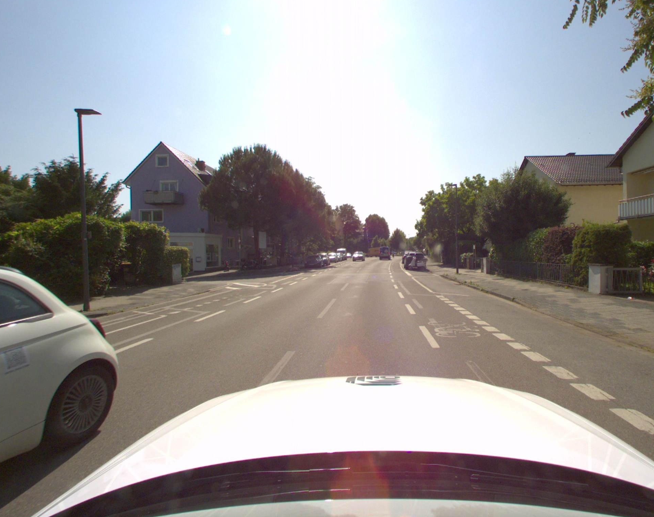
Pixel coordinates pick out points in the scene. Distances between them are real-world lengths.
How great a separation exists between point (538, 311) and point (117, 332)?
29.4 ft

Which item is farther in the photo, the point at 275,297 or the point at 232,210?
the point at 232,210

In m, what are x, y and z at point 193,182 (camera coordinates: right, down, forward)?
(-13.27, -7.68, 35.43)

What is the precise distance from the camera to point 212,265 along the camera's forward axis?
110 ft

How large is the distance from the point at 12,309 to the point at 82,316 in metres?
0.58

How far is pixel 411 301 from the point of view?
9.79 m

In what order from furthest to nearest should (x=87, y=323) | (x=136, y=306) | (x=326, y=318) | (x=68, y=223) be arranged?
(x=68, y=223)
(x=326, y=318)
(x=136, y=306)
(x=87, y=323)

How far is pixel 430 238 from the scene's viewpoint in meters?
45.9

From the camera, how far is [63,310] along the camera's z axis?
2.99 m

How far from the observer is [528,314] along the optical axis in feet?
25.0

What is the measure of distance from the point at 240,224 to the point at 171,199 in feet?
25.2

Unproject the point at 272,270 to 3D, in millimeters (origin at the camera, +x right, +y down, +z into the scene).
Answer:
(-4555, 1046, 29653)

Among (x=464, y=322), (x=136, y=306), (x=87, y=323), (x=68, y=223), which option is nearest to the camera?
(x=87, y=323)

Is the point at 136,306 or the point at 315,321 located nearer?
the point at 136,306

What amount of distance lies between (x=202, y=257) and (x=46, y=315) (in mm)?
30921

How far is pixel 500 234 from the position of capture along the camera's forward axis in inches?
731

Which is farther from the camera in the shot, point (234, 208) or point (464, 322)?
point (234, 208)

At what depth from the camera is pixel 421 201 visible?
37.9 m

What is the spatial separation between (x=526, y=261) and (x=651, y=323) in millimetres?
10236

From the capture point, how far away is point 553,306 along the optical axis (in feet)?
27.6

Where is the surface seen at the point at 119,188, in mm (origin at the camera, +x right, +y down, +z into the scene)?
(-11245, -3845, 19770)

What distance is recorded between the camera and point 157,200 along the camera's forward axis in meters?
34.2

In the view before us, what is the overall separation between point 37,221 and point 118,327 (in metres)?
17.4
